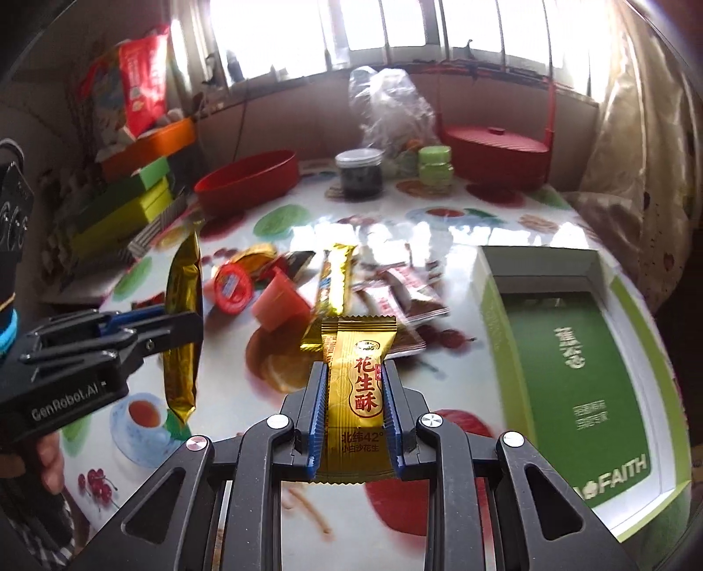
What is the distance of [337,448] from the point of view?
0.310 feet

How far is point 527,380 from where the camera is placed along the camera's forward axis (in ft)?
0.505

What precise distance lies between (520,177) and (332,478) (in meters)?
0.484

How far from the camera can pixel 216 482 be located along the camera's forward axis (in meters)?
0.060

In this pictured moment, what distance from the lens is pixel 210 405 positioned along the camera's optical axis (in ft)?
0.588

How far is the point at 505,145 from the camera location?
34.0 cm

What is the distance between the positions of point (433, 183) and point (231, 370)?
0.369 metres

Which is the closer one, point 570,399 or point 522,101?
point 570,399

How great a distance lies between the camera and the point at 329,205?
0.384 m

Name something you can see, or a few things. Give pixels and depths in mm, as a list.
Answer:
- gold peanut-crisp packet (358, 378): 108 mm

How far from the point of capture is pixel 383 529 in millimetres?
109

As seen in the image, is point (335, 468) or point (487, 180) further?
point (487, 180)

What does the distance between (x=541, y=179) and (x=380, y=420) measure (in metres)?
0.512

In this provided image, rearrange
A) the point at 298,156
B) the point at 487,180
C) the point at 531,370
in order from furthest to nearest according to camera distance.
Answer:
1. the point at 298,156
2. the point at 487,180
3. the point at 531,370

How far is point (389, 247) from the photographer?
0.285 m

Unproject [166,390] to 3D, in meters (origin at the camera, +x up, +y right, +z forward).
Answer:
(-0.056, -0.112, 0.130)

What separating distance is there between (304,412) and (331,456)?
1.07 inches

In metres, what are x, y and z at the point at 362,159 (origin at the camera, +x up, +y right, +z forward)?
(0.204, 0.018, 0.358)
